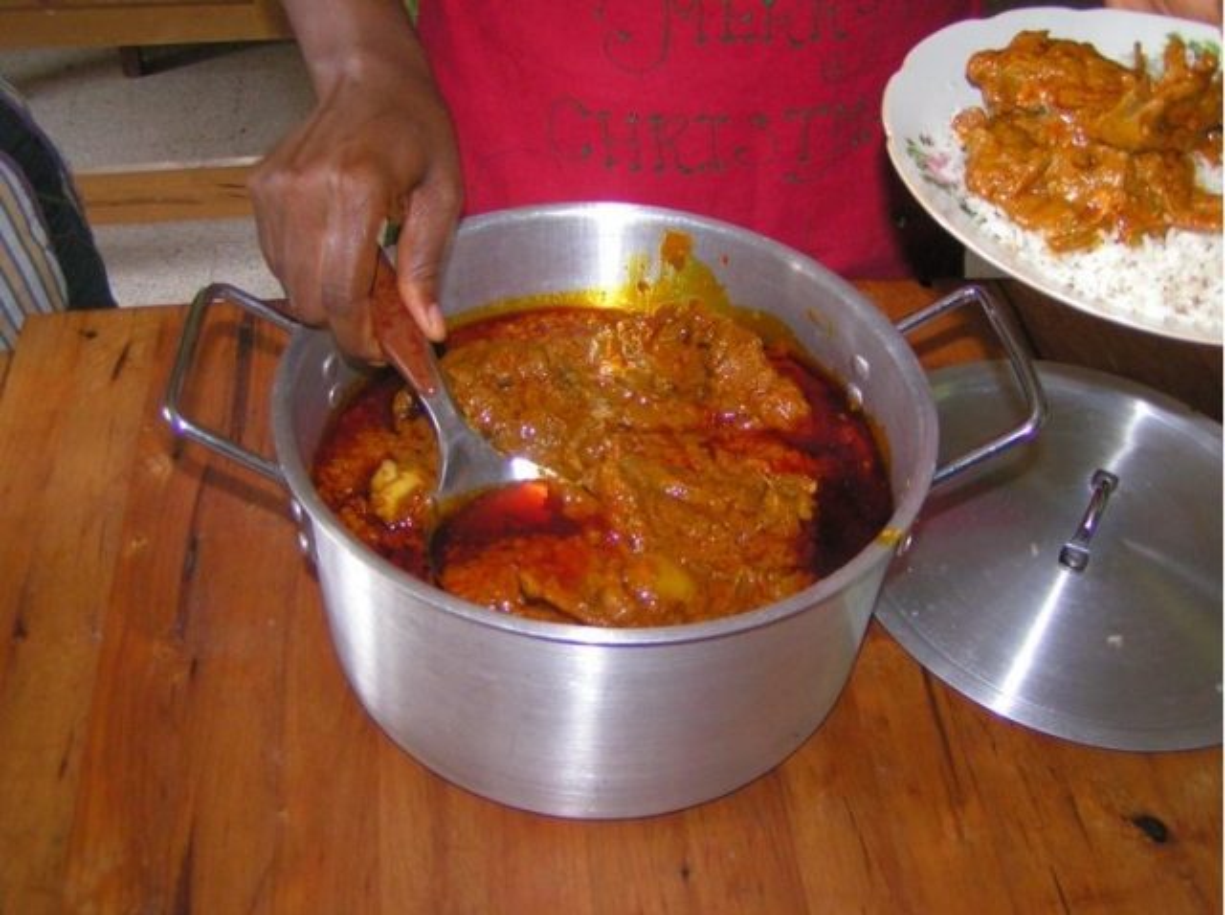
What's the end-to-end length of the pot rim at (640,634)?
Roughly 25.5 cm.
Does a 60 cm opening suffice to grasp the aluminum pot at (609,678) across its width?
Yes.
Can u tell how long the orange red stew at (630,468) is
Roughly 26.9 cm.
